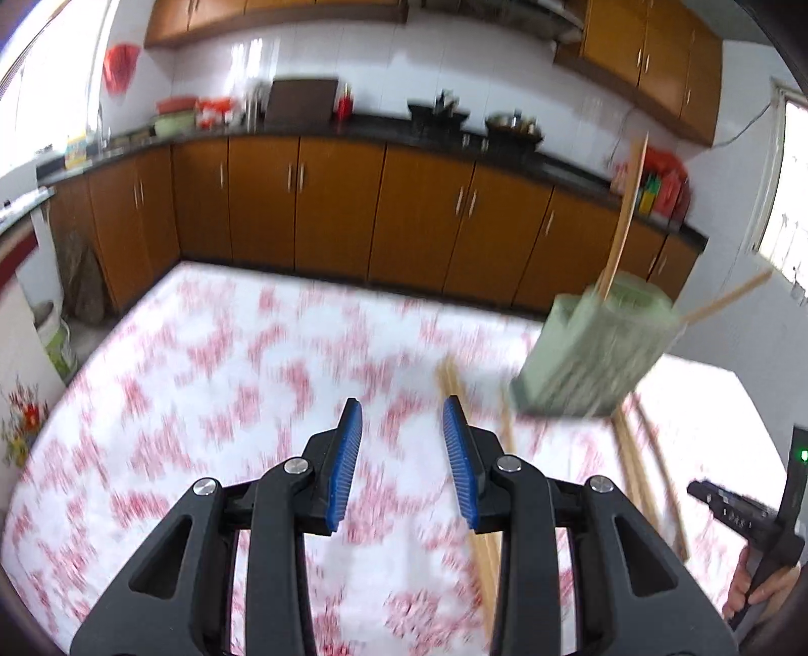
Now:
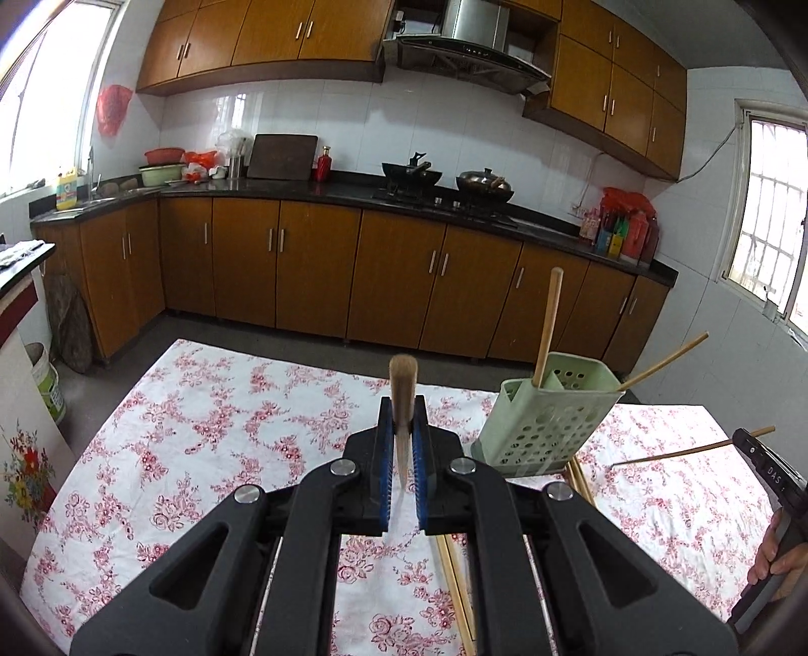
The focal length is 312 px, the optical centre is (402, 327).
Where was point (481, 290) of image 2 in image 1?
[509, 234]
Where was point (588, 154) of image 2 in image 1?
[620, 109]
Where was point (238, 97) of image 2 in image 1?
[253, 44]
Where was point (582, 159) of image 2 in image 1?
[612, 114]
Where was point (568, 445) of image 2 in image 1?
[619, 388]
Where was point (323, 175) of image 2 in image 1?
[344, 115]
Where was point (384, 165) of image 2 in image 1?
[409, 105]
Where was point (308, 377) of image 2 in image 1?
[325, 298]
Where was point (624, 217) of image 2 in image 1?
[656, 175]
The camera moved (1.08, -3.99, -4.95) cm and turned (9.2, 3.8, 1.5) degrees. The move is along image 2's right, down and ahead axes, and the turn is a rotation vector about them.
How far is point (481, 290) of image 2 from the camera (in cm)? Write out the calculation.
Same point in image 1: (509, 234)
Lens distortion: small
Without the rotation = (509, 234) rotated by (-9.2, -3.8, -1.5) degrees = (481, 285)
Shift in y = 285 - 290 = -5 px, too small to triangulate
Estimated depth: about 141.2 cm
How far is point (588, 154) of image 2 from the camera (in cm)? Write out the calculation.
Same point in image 1: (620, 109)
Lens distortion: too large to triangulate
Estimated depth: about 153.3 cm
